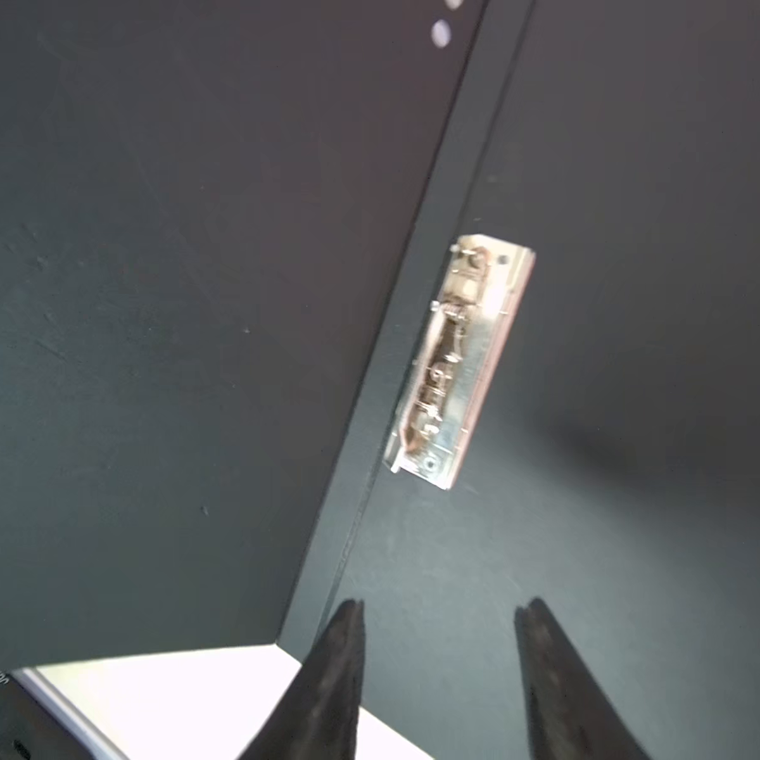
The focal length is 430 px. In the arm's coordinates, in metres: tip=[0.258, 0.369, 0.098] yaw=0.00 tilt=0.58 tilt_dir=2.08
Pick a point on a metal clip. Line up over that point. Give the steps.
Metal clip: pixel (460, 362)
Going straight down, the gripper lands at: (496, 519)
Error right in the image ~ -0.014 m
Error up in the image ~ 0.059 m
Image right, in the arm's axes = (cos(yaw), sin(yaw)) = (cos(0.00), sin(0.00)) = (1.000, 0.000)
Image up, in the arm's axes = (-sin(yaw), cos(yaw)) = (0.000, 1.000)
Move = error right * image right + error up * image up = -0.014 * (1.000, 0.000) + 0.059 * (0.000, 1.000) = (-0.014, 0.059) m
Target = tip + move = (0.258, 0.369) + (-0.014, 0.059) = (0.244, 0.428) m
Distance to move = sqrt((-0.014)**2 + 0.059**2) = 0.061 m
Already lined up (within 0.02 m)? 0.061 >= 0.02, so no
